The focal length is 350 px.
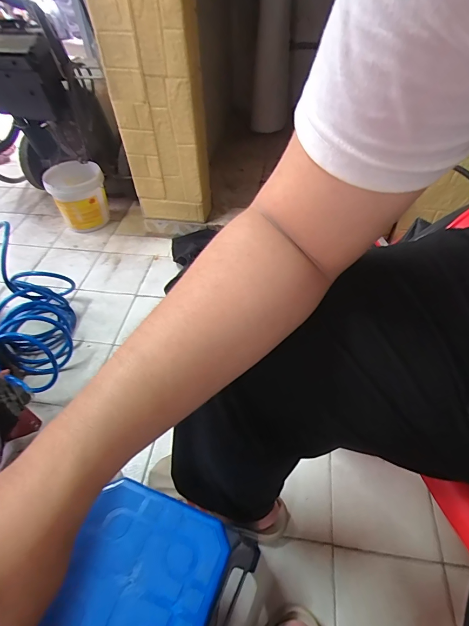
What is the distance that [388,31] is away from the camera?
0.158 meters

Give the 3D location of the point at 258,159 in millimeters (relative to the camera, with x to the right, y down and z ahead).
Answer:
(104, -678, 1556)

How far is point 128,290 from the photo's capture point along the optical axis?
3.831ft

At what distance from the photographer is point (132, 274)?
4.011 feet

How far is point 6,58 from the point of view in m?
1.021

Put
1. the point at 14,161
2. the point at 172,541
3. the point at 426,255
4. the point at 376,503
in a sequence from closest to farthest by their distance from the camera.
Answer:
the point at 426,255 < the point at 172,541 < the point at 376,503 < the point at 14,161

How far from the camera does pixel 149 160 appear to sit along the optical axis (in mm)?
1128

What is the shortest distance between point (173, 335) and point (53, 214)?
1527 millimetres

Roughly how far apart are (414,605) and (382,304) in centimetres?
63.7

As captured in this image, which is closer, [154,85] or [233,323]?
[233,323]

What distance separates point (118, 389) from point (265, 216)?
0.166 metres

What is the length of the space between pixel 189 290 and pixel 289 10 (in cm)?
229.7

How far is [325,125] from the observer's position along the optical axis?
0.204m

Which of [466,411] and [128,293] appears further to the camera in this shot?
[128,293]

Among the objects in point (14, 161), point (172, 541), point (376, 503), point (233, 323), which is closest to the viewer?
point (233, 323)

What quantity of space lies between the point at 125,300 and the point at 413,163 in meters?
1.040

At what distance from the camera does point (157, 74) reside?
0.949 m

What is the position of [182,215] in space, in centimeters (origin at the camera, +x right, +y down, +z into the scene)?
(-18.9, -35.4, 127.5)

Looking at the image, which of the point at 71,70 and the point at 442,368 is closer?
the point at 442,368

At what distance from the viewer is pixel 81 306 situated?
1134 mm

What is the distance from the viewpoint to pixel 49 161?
57.47 inches

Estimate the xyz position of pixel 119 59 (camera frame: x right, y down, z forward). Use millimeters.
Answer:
(-312, -689, 955)

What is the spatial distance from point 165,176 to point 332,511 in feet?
3.479
